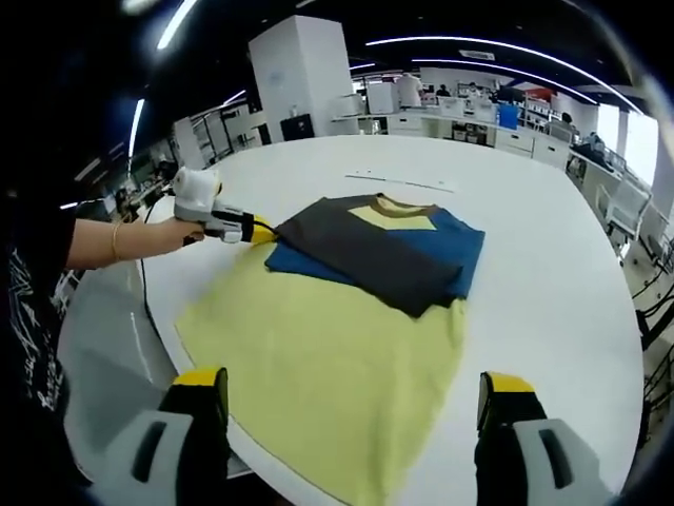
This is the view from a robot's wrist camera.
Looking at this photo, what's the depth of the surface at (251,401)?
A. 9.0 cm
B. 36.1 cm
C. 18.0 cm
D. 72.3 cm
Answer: C
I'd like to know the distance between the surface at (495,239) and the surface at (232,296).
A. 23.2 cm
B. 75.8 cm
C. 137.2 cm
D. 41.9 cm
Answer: D
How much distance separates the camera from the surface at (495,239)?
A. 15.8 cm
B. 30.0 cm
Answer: B
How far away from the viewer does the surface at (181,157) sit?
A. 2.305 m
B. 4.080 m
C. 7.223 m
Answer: B
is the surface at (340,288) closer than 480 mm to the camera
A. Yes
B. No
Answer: A
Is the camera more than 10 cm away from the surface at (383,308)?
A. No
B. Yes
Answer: B
